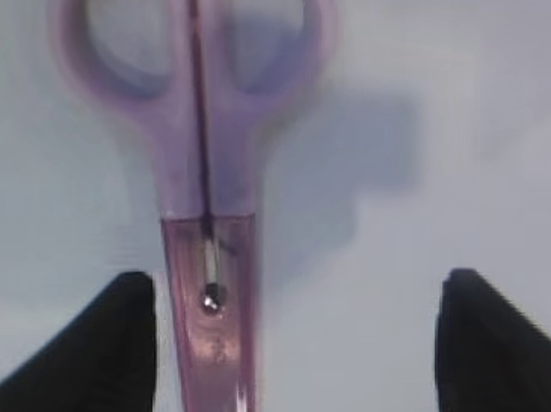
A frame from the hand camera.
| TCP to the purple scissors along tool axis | 34 mm |
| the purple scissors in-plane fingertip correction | 19 mm left, 21 mm up |
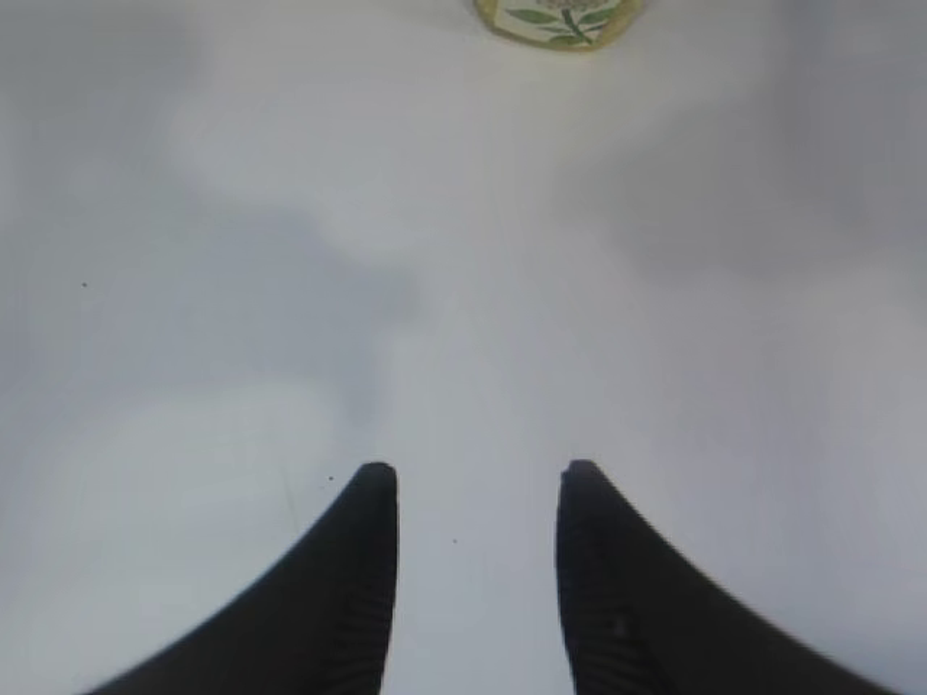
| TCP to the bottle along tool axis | 171 mm |
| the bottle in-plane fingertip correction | 31 mm right, 80 mm up |
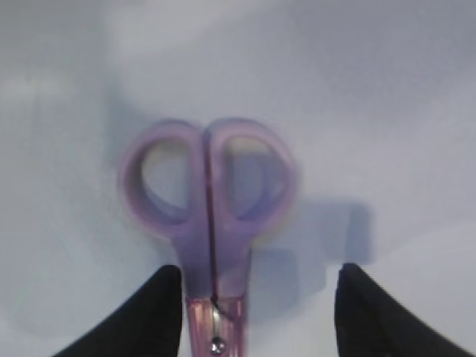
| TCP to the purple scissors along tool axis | 5 mm |
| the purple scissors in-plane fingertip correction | 14 mm left, 14 mm up |
